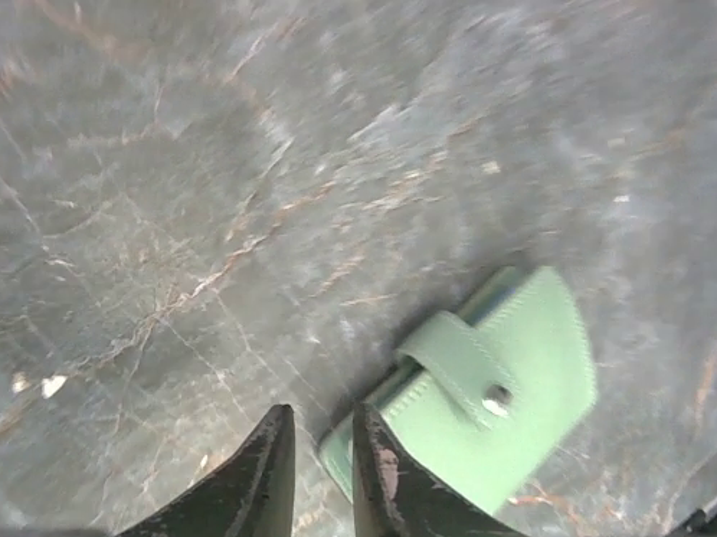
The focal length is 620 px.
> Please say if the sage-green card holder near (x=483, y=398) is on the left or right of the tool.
Right.
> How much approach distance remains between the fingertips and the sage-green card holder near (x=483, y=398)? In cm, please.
Approx. 3.5cm.
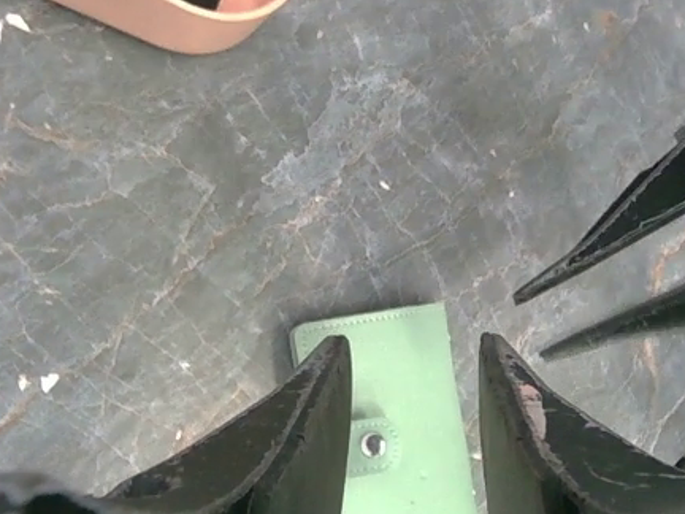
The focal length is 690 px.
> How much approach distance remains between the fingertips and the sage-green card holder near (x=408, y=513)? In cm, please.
Approx. 2.1cm.
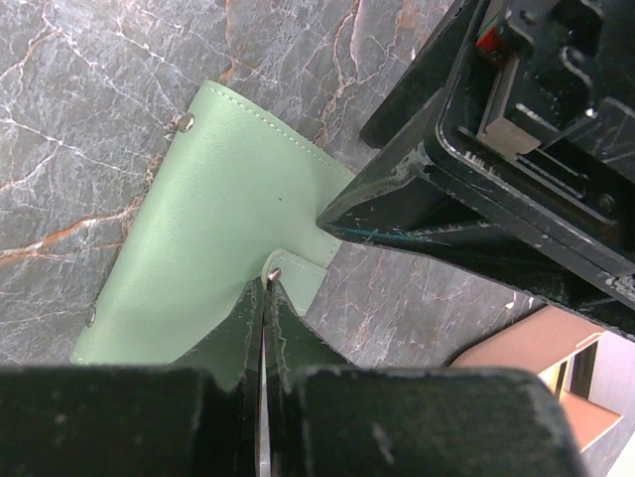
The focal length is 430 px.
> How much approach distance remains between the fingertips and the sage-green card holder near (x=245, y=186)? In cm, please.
Approx. 3.1cm.
